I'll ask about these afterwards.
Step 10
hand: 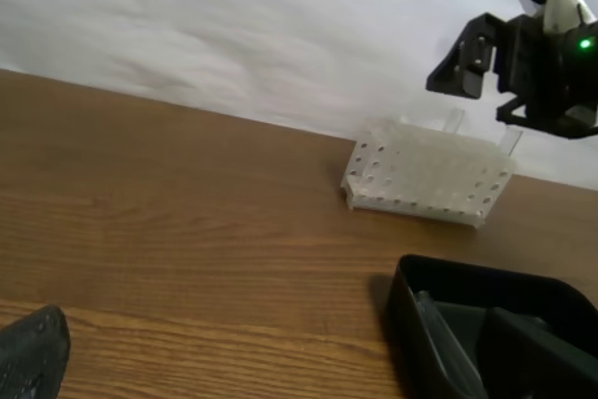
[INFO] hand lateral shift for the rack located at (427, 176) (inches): right: 6.7
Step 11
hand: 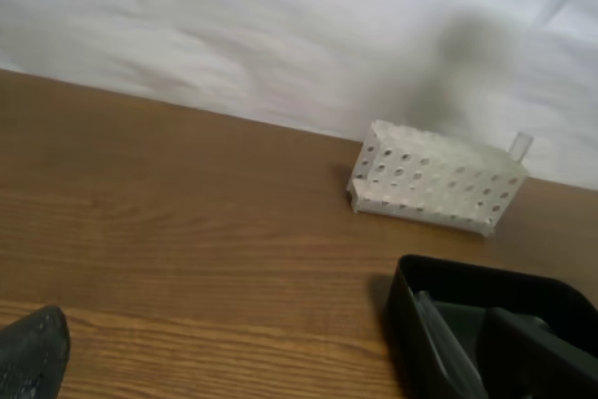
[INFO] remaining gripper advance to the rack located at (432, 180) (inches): 14.5
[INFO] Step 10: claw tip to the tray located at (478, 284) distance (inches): 13.4
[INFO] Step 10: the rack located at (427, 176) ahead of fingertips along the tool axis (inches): 14.4
